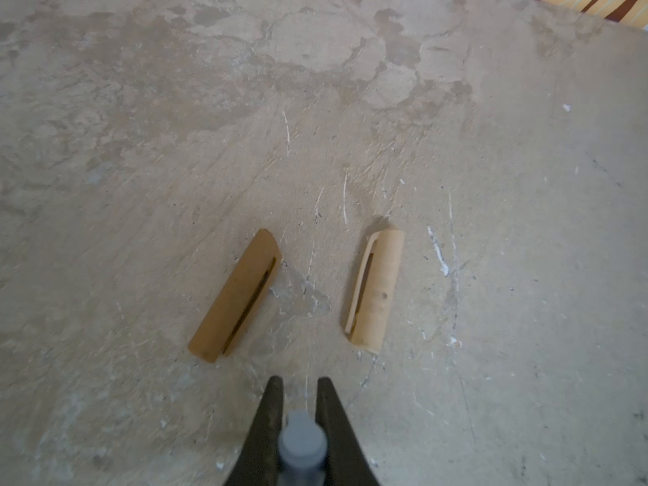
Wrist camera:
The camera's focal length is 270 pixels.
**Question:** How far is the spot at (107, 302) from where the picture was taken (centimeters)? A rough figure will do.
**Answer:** 11 cm.

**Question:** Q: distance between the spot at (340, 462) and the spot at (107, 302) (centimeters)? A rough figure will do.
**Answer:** 11 cm.

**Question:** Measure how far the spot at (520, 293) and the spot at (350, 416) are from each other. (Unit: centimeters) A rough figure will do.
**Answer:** 11 cm.

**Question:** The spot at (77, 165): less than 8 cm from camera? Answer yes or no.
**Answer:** No.

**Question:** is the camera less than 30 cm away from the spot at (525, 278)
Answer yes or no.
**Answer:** Yes.

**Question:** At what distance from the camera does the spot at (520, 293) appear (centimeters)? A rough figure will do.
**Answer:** 16 cm.

